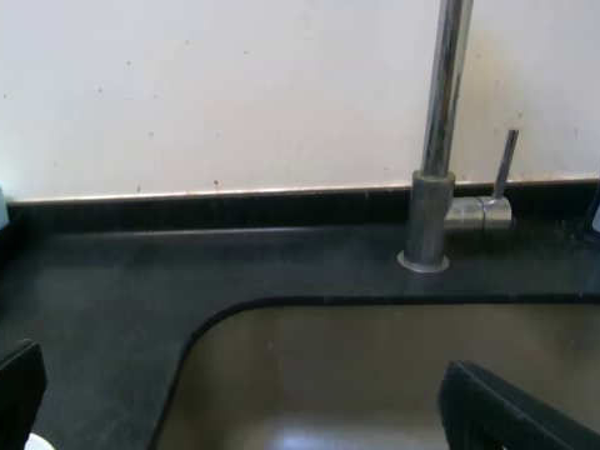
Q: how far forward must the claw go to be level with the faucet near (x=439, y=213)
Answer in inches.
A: Close to 11.3 inches.
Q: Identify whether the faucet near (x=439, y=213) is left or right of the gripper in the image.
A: Right, no doubt.
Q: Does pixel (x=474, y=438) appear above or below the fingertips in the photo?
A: In the photo, pixel (x=474, y=438) is below the fingertips.
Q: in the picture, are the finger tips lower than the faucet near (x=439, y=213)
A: Yes.
